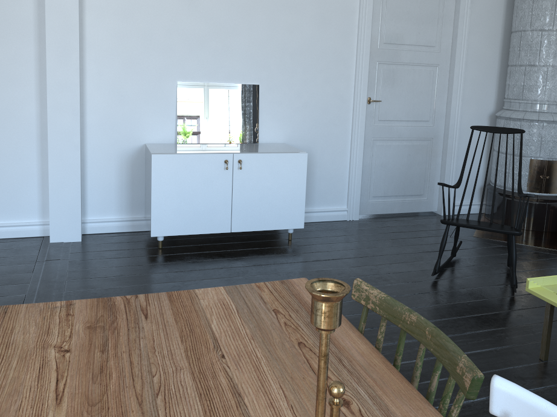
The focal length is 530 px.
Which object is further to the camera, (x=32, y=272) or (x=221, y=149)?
(x=221, y=149)

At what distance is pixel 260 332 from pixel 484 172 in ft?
15.4

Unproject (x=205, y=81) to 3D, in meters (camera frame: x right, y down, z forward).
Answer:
(-0.60, -1.05, 4.31)

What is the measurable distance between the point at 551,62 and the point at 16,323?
4.80 metres

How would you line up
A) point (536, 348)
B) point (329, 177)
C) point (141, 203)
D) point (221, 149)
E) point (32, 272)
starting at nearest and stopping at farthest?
point (536, 348), point (32, 272), point (141, 203), point (329, 177), point (221, 149)

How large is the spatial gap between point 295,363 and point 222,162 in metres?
2.87

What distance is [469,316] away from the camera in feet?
10.4

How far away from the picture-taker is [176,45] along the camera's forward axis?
4.16 meters

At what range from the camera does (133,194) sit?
436 centimetres

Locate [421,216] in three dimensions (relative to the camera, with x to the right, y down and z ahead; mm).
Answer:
(1412, 79, 5287)

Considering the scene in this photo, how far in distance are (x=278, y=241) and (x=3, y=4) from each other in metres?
2.72

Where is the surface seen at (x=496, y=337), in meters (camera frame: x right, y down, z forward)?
(1.16, 0.68, 2.93)

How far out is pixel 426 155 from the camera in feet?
17.2

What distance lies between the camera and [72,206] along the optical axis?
4040mm

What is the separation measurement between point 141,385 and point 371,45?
167 inches

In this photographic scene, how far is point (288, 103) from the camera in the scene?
4.59 meters

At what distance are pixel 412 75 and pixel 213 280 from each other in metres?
2.84

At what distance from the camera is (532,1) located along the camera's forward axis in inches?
182

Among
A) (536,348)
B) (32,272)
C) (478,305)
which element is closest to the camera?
(536,348)

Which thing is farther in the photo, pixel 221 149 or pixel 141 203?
pixel 221 149

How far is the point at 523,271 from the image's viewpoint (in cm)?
393

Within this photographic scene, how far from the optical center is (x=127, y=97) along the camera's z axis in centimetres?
415

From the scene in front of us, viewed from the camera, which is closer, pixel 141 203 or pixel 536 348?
pixel 536 348
